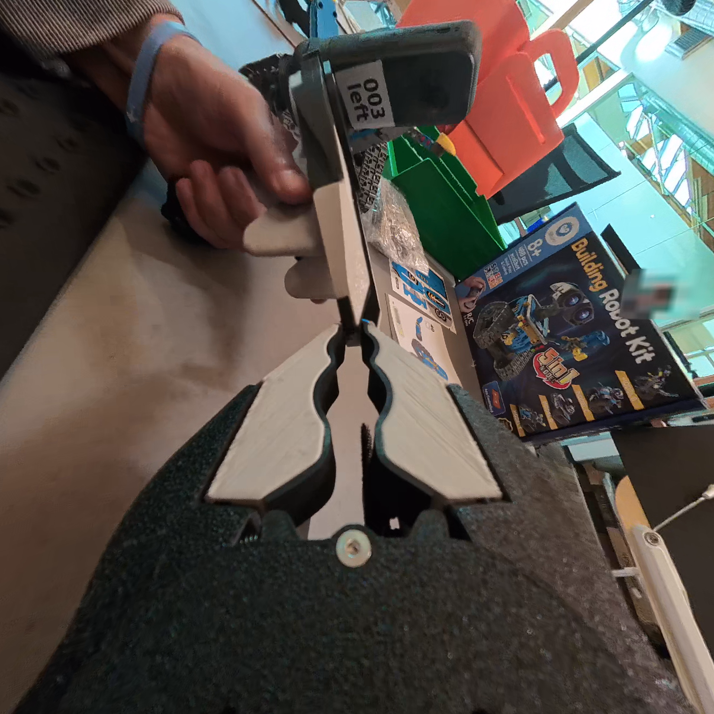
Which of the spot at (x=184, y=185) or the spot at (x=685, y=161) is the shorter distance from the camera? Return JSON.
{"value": "spot at (x=184, y=185)"}
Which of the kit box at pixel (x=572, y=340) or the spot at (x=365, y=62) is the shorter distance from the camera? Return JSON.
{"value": "spot at (x=365, y=62)"}
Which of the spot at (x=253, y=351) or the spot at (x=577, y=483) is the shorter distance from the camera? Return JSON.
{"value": "spot at (x=253, y=351)"}
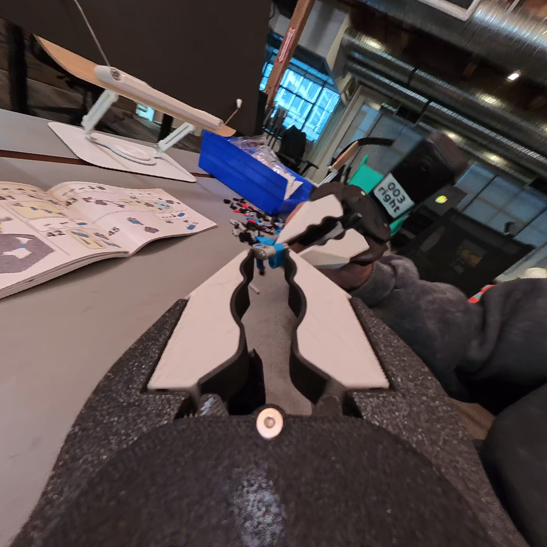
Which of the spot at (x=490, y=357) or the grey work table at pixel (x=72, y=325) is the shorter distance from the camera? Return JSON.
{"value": "grey work table at pixel (x=72, y=325)"}
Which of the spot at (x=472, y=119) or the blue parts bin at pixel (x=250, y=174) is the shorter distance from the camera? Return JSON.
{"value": "blue parts bin at pixel (x=250, y=174)"}
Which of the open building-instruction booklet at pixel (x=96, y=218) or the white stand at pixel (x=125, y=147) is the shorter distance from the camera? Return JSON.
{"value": "open building-instruction booklet"}
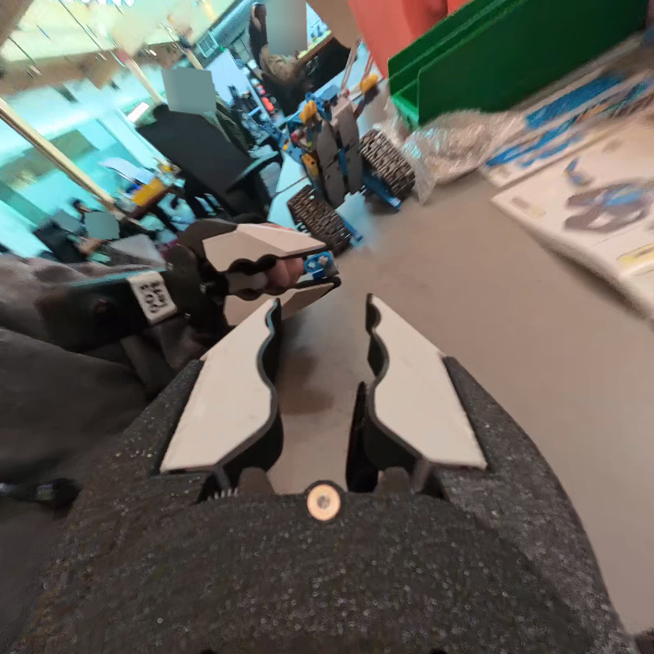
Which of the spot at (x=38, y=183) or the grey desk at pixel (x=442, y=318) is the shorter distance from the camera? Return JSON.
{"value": "grey desk at pixel (x=442, y=318)"}
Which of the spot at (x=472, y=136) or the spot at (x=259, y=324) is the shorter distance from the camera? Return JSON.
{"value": "spot at (x=259, y=324)"}
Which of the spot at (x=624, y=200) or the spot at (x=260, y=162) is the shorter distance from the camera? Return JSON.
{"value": "spot at (x=624, y=200)"}
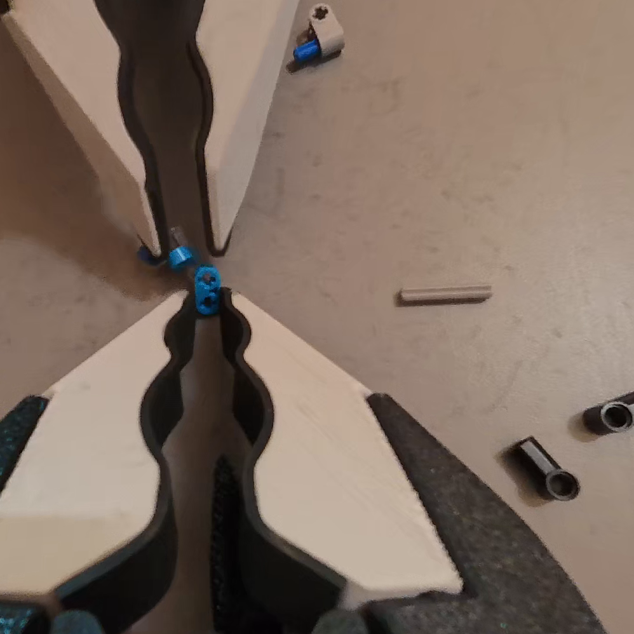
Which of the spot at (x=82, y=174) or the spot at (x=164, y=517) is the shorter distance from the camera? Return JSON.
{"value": "spot at (x=164, y=517)"}
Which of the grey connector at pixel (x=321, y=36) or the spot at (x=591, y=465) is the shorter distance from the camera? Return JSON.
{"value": "spot at (x=591, y=465)"}
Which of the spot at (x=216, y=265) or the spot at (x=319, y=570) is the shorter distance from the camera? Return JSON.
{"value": "spot at (x=319, y=570)"}
